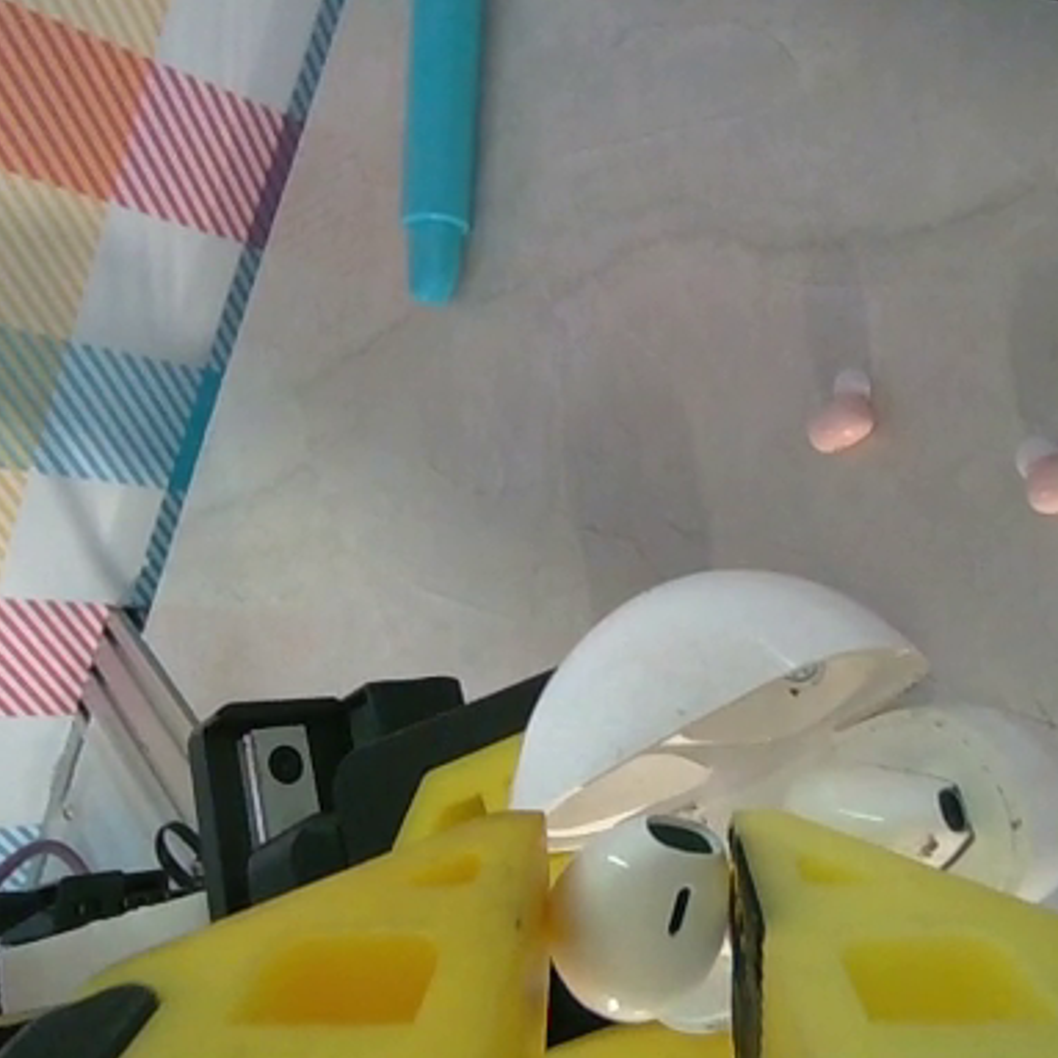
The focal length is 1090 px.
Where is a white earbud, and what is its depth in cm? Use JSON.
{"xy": [639, 904], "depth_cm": 8.6}
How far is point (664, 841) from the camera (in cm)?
8.8
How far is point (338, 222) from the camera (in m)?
0.60
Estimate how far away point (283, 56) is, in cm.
68.0
